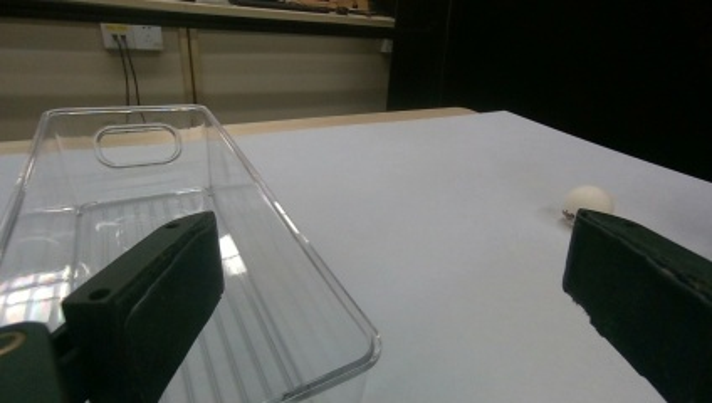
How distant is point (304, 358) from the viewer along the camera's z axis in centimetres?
18.4

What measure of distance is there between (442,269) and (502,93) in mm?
1042

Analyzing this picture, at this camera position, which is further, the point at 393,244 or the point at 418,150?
the point at 418,150

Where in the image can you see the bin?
[254,259]

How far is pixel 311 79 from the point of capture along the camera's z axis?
1651 mm

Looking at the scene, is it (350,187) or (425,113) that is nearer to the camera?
(350,187)

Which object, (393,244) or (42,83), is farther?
(42,83)

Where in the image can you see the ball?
(588, 202)

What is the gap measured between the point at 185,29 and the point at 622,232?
151.8 cm

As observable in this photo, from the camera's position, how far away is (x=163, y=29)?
1251 millimetres

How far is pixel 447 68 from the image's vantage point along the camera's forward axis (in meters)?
1.388

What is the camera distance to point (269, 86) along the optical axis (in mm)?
1558

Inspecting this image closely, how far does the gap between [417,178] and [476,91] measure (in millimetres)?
1001

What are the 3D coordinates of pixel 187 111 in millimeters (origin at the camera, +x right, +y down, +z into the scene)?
(-129, -69, 276)

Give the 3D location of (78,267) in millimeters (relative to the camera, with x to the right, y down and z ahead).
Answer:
(-169, 40, 219)

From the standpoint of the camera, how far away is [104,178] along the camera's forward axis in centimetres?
27.3

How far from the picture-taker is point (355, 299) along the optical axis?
0.738ft

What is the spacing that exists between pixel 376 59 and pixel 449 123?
4.480 feet

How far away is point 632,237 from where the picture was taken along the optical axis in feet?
0.221
